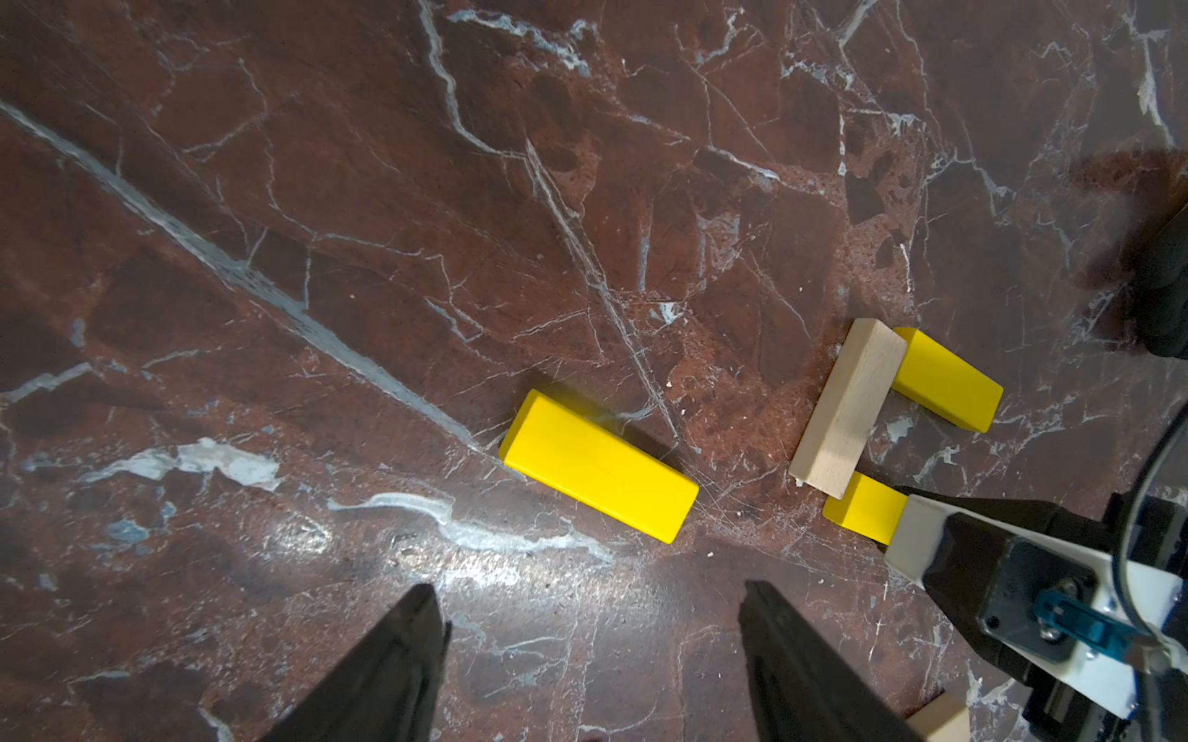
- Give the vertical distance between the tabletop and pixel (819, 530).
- 0.0 cm
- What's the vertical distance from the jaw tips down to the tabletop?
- 9.5 cm
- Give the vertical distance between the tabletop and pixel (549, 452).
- 1.6 cm
